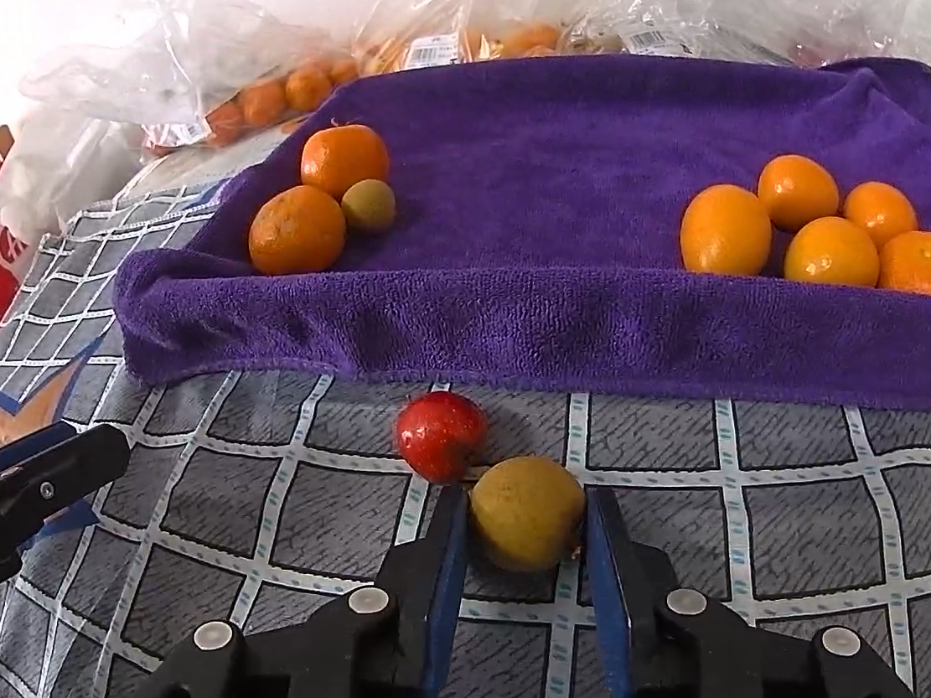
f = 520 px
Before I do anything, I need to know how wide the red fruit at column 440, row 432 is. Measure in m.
0.02 metres
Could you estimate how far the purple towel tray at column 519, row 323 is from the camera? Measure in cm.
14 centimetres
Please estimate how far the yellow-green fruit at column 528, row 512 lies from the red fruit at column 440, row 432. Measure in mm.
32 millimetres
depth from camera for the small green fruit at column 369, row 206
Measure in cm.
20 centimetres
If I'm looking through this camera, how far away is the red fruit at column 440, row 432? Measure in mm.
125 millimetres
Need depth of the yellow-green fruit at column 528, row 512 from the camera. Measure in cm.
11 centimetres
